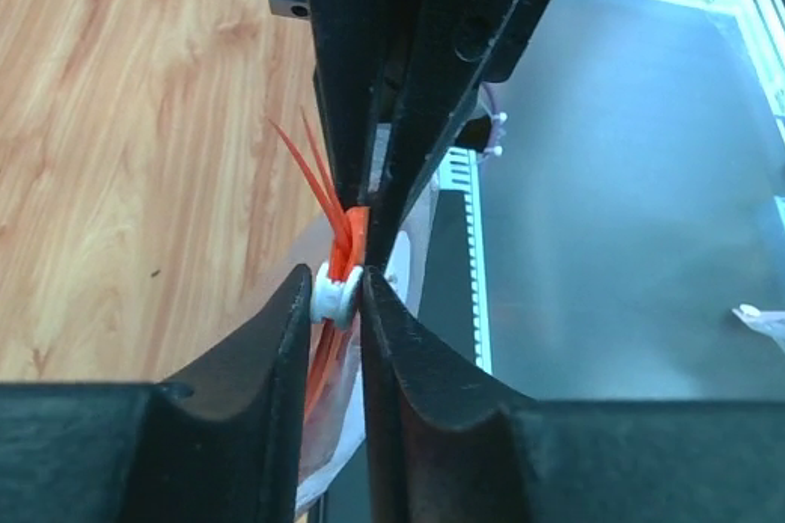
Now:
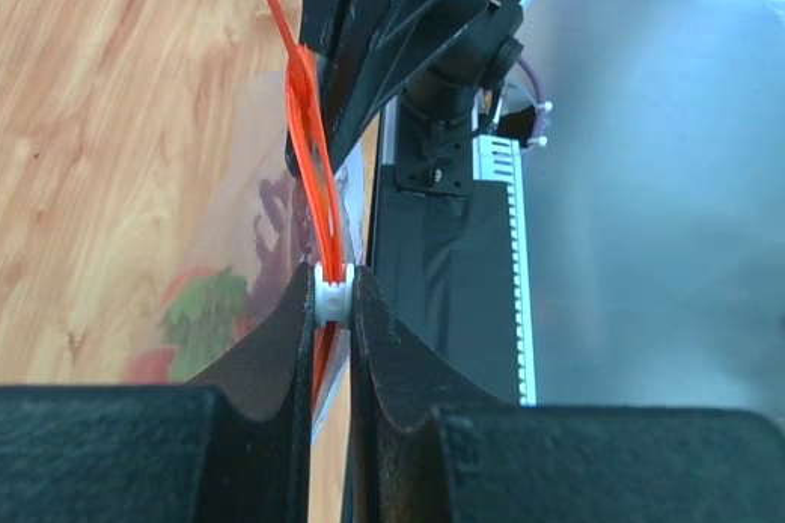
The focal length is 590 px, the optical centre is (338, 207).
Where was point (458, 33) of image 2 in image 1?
moved
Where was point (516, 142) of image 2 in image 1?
[472, 152]
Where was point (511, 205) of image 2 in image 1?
[468, 213]
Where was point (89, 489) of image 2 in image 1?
on the gripper
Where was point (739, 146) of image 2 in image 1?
[682, 153]
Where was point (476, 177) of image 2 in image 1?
[435, 186]
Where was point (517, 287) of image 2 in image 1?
[475, 292]
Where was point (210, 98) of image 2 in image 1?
[173, 112]
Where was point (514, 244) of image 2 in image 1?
[471, 251]
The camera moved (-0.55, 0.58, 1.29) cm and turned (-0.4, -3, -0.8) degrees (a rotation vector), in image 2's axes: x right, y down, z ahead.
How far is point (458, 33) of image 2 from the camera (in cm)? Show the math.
In image 1: it moved, so can't triangulate
Depth by eye ~ 17.3 cm
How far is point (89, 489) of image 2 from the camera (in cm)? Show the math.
In image 1: it moves with the camera, so can't triangulate
Depth by eye ~ 2.9 cm
